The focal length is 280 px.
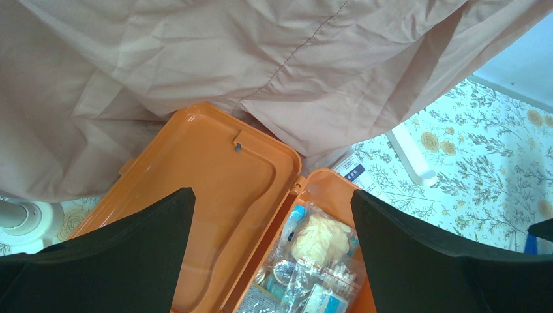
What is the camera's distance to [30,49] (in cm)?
22.0

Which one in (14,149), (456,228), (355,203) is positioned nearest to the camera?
(355,203)

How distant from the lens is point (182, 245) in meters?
0.131

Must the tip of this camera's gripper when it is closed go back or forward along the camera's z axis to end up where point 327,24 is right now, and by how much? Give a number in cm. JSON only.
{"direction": "forward", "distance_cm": 4.6}

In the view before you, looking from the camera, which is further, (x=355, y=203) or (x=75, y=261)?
(x=355, y=203)

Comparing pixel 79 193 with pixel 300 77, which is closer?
pixel 300 77

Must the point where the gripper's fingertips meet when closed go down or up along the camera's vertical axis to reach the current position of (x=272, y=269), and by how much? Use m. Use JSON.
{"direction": "down", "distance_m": 0.117}

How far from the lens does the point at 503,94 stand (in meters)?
0.592

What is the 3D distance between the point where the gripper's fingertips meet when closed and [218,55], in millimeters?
134

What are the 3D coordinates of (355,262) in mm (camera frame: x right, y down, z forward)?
(105, 140, 379)

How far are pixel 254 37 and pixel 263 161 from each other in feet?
0.478

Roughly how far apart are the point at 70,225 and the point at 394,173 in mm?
469

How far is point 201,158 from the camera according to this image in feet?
1.044

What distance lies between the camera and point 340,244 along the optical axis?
39.2cm

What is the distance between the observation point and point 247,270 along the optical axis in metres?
0.261

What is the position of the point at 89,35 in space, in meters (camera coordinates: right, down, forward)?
(-0.116, -0.076, 0.170)

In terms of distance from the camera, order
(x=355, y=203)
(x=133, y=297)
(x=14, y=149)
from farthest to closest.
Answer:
(x=14, y=149), (x=355, y=203), (x=133, y=297)

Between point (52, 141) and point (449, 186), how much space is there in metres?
0.568

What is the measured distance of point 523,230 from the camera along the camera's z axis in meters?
0.494

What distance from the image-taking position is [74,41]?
0.168 m

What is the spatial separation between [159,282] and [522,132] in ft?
2.377

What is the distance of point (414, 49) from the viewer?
25.2cm

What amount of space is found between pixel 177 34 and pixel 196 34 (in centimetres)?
1.4

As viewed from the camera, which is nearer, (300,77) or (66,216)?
(300,77)

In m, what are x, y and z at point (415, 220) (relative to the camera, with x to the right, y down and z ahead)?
(0.048, 0.022, 0.099)

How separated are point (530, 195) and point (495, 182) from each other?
7.7cm

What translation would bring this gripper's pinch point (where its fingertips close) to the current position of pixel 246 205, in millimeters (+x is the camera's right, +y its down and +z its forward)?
(-31, 30, 149)
